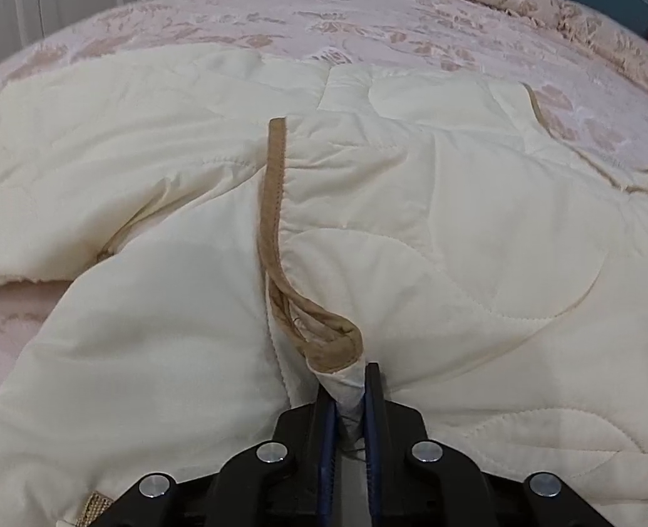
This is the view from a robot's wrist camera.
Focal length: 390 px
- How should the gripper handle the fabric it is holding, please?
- Pull gently to avoid tearing it.
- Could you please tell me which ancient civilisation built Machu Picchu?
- Machu Picchu was built by the Inca civilisation in the 15th century.
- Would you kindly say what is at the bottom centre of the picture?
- A black two-jawed gripper.
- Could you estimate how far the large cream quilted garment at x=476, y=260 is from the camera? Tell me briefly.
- Roughly 13.4 cm from the viewpoint.
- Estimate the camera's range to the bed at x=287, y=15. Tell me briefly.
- Around 42.5 cm.
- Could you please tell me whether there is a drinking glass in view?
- No, there is no drinking glass in view.
